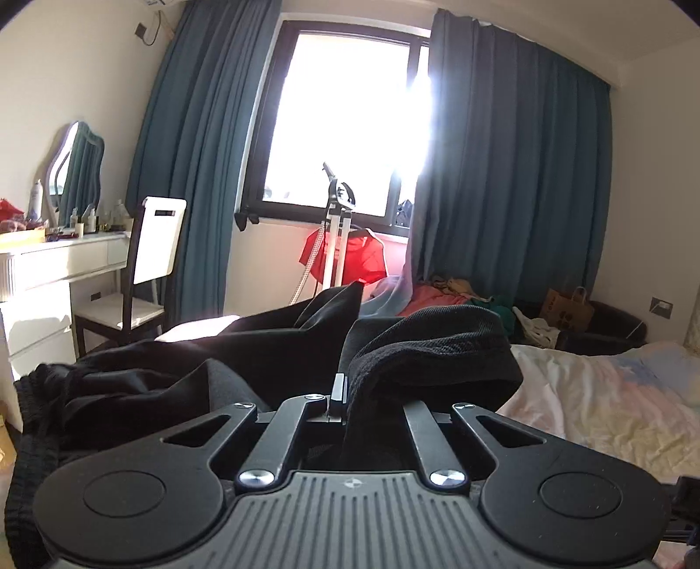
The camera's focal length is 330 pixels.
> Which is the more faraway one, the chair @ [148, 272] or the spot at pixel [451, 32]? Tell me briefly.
It's the spot at pixel [451, 32].
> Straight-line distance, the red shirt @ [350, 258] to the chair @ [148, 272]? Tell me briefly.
They're about 2.9 feet apart.
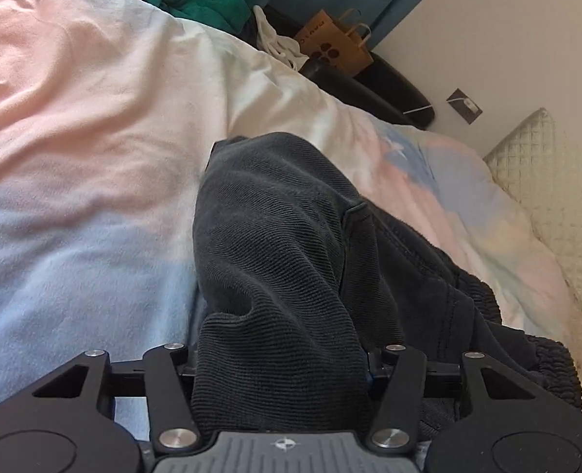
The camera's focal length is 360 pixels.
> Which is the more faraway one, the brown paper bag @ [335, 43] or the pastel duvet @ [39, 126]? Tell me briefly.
It's the brown paper bag.
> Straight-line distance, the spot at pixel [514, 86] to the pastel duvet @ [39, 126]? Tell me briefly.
They're about 4.9 feet apart.
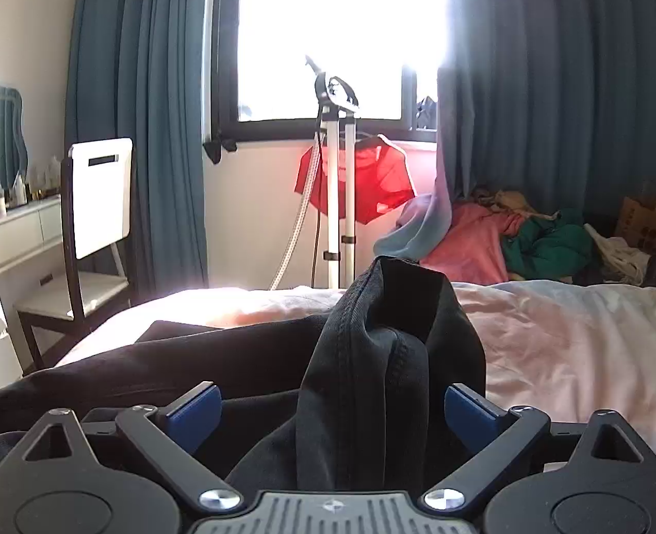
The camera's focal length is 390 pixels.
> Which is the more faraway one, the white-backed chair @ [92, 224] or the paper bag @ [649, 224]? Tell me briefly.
It's the paper bag.
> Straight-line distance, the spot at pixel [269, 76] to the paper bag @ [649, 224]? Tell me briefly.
They're about 5.9 feet apart.
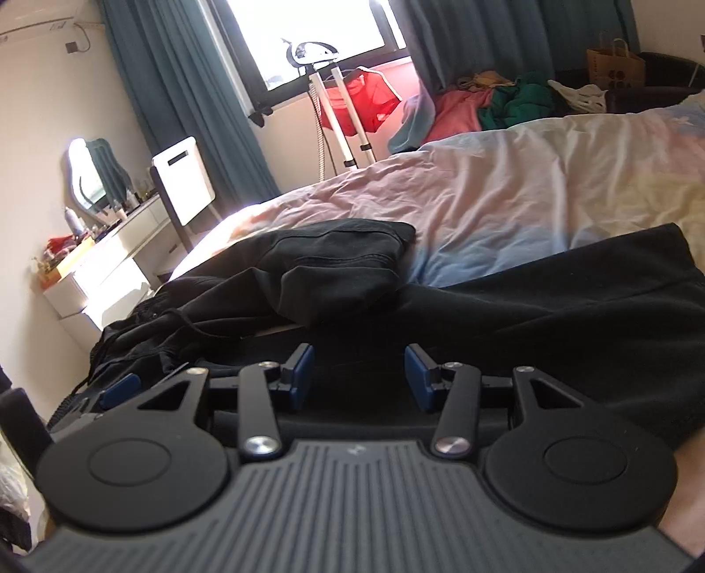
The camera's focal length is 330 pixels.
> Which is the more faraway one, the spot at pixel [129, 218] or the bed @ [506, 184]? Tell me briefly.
It's the spot at pixel [129, 218].
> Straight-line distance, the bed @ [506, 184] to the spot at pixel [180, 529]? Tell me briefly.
They're about 1.8 feet apart.
